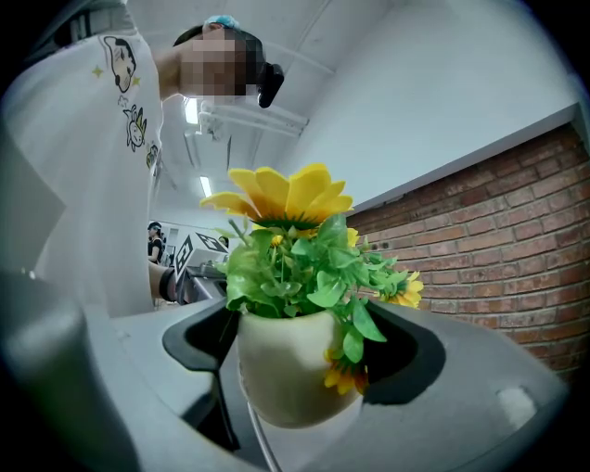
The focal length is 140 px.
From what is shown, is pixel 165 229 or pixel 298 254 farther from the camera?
pixel 165 229

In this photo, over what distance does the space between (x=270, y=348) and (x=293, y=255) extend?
0.215 feet

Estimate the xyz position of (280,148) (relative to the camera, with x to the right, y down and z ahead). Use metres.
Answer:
(-0.256, -1.531, 2.215)

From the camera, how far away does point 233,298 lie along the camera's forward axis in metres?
0.085

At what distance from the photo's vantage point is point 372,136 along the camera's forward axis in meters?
0.611

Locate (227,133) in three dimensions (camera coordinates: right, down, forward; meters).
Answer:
(-1.036, -1.557, 1.740)

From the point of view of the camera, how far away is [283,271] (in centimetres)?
9.5

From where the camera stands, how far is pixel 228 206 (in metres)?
0.074

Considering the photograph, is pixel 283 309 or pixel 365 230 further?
pixel 365 230

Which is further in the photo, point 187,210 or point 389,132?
point 187,210

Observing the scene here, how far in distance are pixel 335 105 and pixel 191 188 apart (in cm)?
444.2

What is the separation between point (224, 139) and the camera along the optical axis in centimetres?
171.2

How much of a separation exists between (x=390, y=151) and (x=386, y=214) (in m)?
0.324

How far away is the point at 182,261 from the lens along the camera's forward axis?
17.2 cm

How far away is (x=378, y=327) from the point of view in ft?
0.244

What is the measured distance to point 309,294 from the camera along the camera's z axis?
0.086m

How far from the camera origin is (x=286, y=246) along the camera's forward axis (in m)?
0.097

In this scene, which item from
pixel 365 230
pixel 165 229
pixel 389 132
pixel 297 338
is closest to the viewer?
pixel 297 338

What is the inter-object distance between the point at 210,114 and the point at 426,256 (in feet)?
7.493

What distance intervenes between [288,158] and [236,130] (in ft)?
3.419

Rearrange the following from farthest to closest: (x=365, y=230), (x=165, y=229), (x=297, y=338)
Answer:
1. (x=165, y=229)
2. (x=365, y=230)
3. (x=297, y=338)

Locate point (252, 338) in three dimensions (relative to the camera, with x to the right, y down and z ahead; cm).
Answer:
(-2.9, 7.2, 8.3)

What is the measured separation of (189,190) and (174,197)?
554mm
